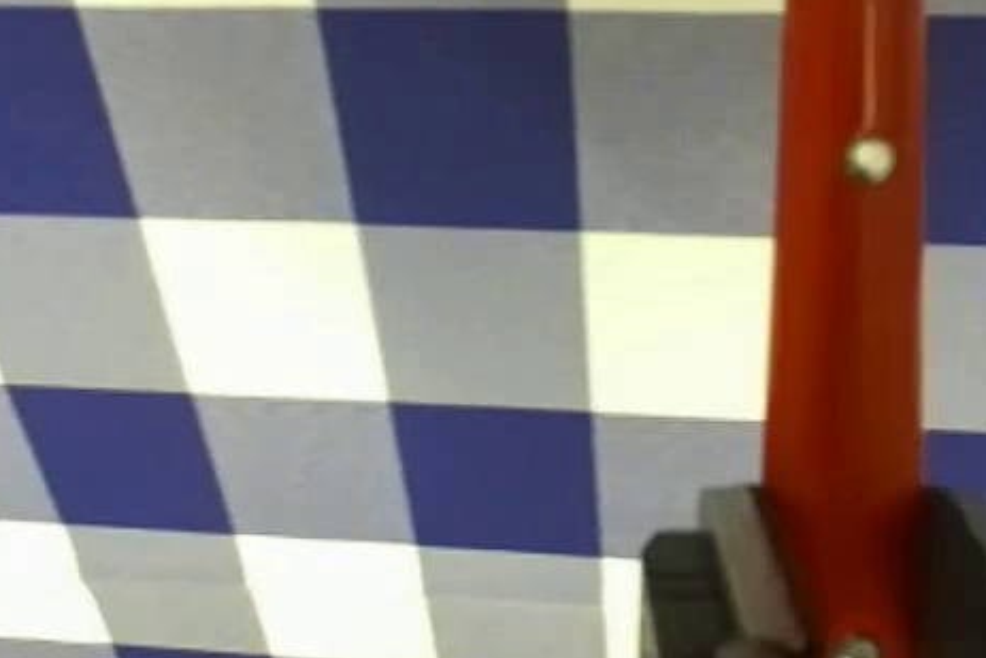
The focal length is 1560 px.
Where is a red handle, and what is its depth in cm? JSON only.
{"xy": [844, 401], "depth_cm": 15.8}
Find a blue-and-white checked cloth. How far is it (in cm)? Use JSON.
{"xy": [11, 81], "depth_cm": 26.9}
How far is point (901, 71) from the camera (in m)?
0.156
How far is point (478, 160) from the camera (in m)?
0.266
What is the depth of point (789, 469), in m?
0.162
